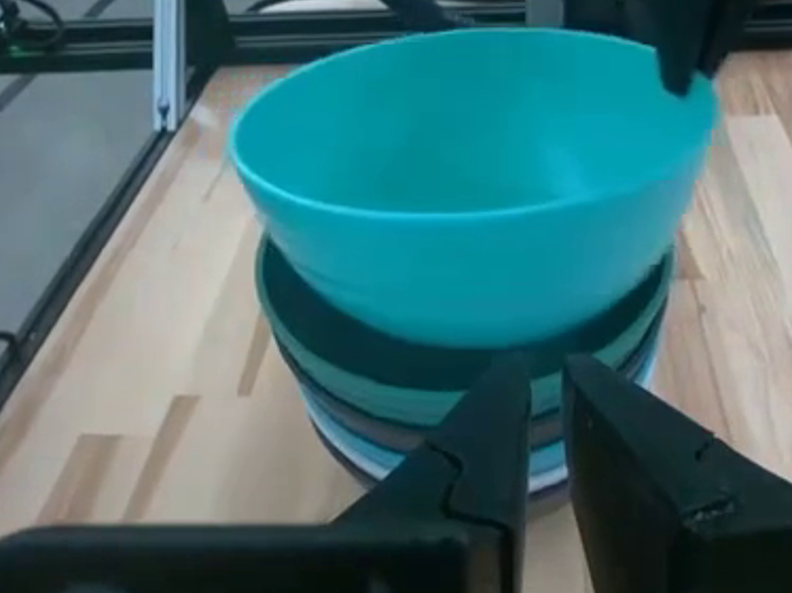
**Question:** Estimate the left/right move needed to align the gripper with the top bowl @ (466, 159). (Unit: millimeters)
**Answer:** 15mm left.

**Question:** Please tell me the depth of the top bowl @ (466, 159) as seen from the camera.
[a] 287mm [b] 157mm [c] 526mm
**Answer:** a

